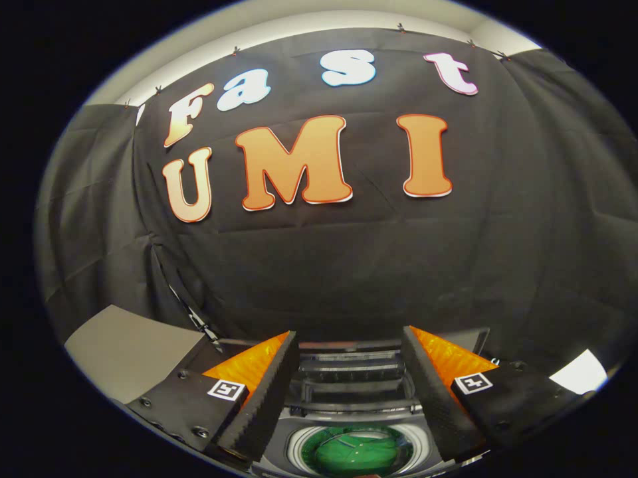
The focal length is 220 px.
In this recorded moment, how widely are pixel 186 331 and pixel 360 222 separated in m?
0.58

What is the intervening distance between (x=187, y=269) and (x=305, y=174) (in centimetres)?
82.8

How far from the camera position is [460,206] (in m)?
0.59

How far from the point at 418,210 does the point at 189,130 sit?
3.369 feet

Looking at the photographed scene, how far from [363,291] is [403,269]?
174mm

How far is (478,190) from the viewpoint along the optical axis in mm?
562

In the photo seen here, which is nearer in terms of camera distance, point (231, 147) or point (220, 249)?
point (231, 147)

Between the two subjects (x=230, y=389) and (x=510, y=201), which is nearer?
(x=230, y=389)

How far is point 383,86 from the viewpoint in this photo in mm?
544

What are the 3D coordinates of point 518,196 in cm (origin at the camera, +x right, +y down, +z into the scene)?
(70.3, -19.0, 52.1)

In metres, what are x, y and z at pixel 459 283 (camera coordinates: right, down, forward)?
(0.514, 0.188, 0.668)

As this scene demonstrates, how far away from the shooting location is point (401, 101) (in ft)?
1.79

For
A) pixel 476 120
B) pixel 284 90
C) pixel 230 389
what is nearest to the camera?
pixel 230 389

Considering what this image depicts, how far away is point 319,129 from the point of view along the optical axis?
62.1 cm

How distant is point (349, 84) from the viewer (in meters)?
0.57

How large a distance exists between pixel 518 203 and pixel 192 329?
1651 millimetres

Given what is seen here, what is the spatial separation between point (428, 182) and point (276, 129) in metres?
0.54

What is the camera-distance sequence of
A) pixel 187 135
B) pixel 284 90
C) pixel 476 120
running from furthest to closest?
1. pixel 187 135
2. pixel 284 90
3. pixel 476 120

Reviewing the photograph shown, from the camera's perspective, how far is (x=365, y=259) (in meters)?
0.71

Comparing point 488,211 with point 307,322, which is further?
point 307,322

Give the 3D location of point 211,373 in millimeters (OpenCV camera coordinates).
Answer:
(-58, 76, 79)

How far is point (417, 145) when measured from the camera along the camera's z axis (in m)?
0.57

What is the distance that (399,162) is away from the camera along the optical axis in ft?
1.97
